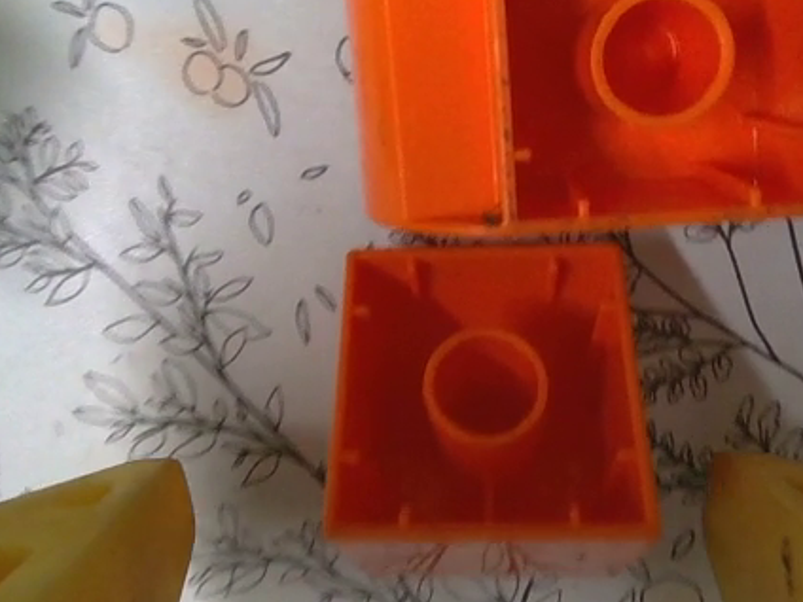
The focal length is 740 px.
- Numbering the items starting from the image's right edge, which gets number 1, the small square orange lego @ (491, 400) or the longer orange lego @ (642, 40)?
- the longer orange lego
- Pushing the longer orange lego @ (642, 40) rightward: does that bring it nearer the image centre?
- no
